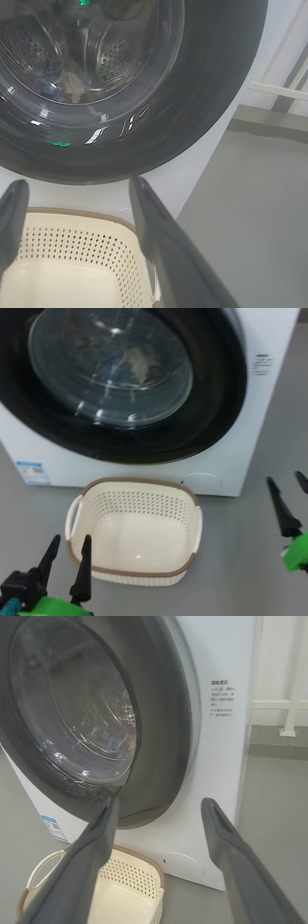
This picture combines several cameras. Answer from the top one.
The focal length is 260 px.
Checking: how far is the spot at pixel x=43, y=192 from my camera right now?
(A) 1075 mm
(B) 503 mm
B
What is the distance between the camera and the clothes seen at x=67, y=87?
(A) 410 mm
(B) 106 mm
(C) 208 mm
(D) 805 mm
A
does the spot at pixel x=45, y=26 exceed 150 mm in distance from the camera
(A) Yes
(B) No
A
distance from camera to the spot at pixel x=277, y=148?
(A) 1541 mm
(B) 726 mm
A
